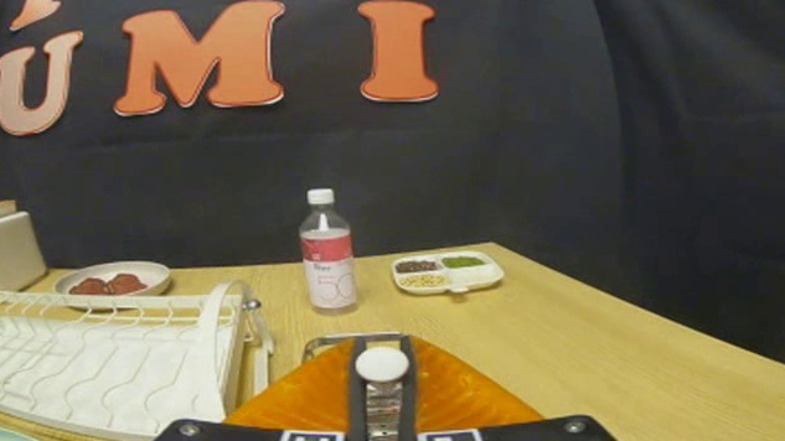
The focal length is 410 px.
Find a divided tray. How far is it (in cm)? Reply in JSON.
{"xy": [448, 271], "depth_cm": 57.6}
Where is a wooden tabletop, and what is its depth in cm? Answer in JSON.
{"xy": [621, 359], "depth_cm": 31.5}
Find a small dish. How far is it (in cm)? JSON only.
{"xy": [113, 280], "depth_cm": 56.3}
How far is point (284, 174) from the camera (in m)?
0.741
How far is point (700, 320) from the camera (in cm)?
66.3
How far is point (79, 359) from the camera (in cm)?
30.9
